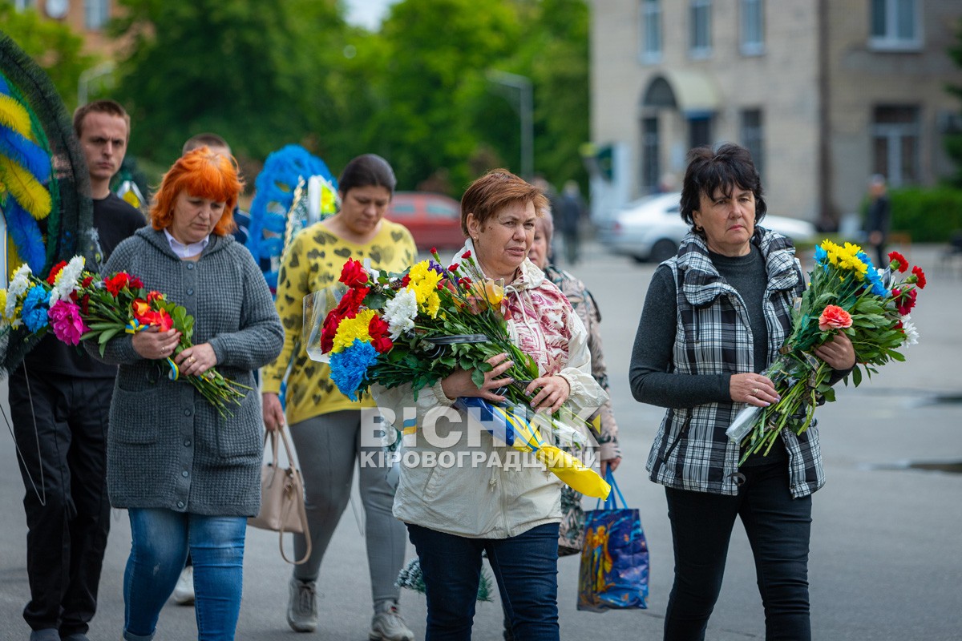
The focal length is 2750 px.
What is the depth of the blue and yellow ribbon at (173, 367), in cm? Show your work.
Endpoints: (126, 323), (178, 379)
Actual size ≈ 24.6 cm
Size in the image = sqrt((178 - 126)^2 + (379 - 323)^2) = 76 px
Depth = focal length * actual size / size in the image = 2750 * 24.6 / 76 = 890.1 cm
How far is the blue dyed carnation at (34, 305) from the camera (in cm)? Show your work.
Endpoints: (39, 284), (35, 333)
Actual size ≈ 16.7 cm
Size in the image = sqrt((39 - 35)^2 + (333 - 284)^2) = 49 px
Depth = focal length * actual size / size in the image = 2750 * 16.7 / 49 = 937.2 cm
